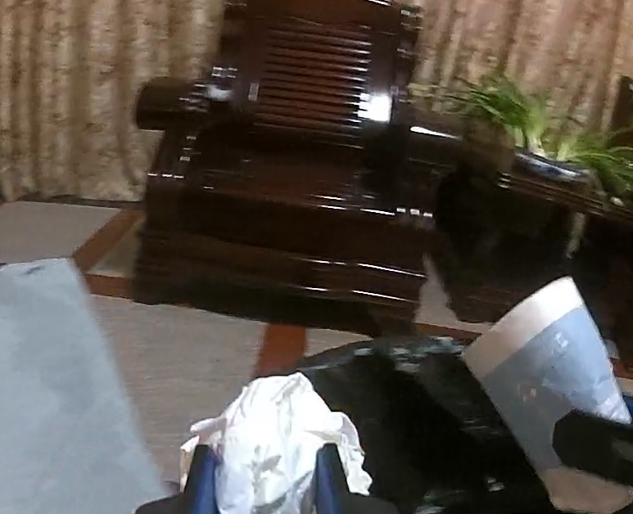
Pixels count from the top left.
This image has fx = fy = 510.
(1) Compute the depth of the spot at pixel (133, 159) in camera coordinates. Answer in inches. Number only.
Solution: 82
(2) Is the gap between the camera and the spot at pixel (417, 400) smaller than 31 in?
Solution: Yes
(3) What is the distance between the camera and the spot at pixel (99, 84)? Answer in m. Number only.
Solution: 1.94
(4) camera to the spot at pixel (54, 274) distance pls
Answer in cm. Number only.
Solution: 46
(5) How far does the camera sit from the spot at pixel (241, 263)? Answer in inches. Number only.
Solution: 52
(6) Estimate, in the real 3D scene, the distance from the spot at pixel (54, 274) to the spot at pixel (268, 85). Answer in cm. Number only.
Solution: 142
